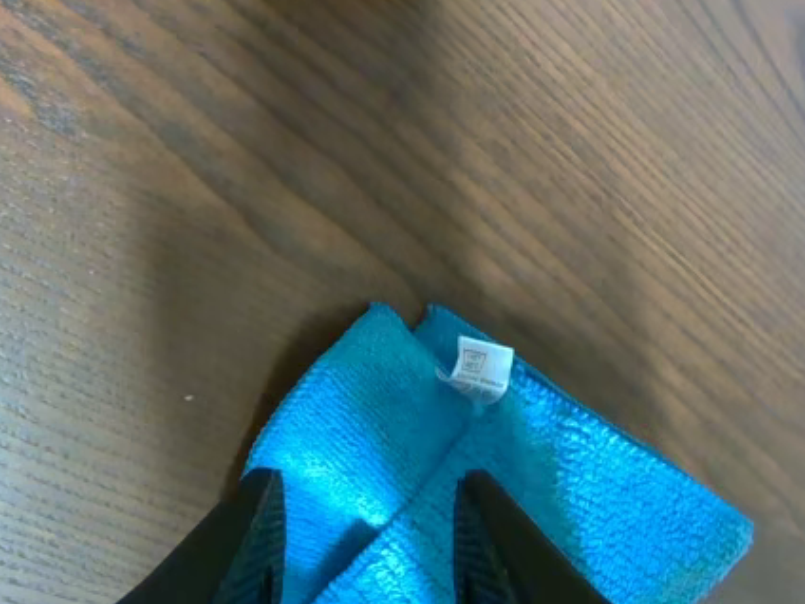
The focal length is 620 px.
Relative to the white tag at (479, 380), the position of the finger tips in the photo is lower.
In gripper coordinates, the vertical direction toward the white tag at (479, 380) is down.
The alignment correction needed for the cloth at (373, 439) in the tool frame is 0.4 cm right and 5.8 cm down.
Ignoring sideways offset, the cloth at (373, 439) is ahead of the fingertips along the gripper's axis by 8.2 cm.
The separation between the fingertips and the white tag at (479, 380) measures 11.2 cm.
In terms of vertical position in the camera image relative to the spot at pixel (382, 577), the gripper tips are further up.
